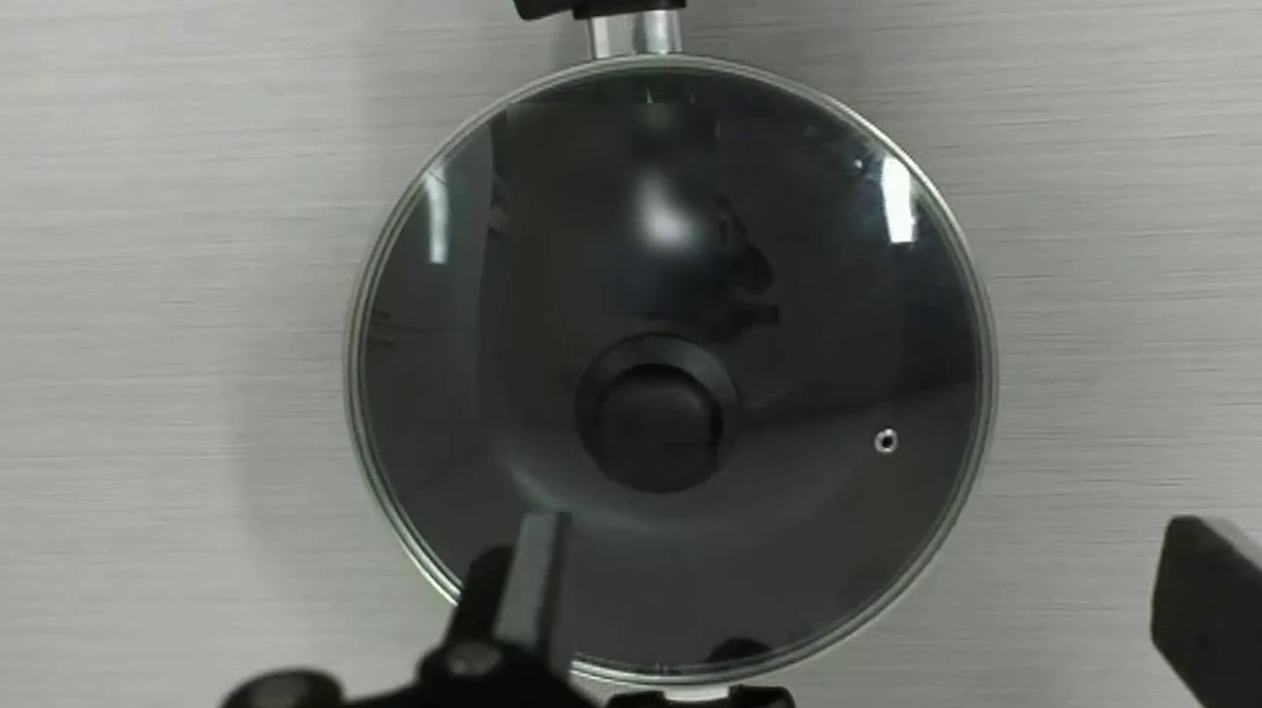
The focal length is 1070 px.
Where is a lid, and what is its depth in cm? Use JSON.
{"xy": [604, 319], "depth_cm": 40.0}
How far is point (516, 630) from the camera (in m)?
0.125
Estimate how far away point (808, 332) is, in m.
0.385
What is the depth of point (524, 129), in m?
0.386
